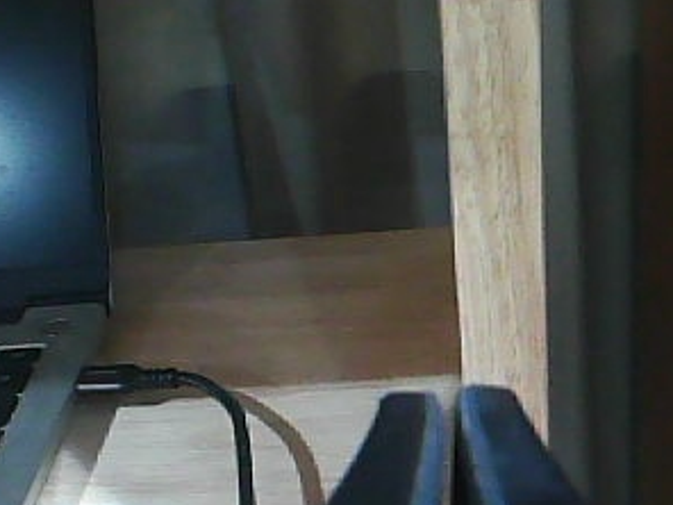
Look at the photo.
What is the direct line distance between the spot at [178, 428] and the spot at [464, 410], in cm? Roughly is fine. Approximately 31 cm.
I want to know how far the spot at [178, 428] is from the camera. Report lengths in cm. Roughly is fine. It's about 41 cm away.
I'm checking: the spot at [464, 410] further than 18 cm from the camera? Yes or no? no
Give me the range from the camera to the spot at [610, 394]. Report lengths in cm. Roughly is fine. It's 79 cm away.
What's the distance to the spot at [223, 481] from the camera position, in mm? 385 mm from the camera.
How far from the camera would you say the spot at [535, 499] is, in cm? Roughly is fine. Roughly 9 cm.
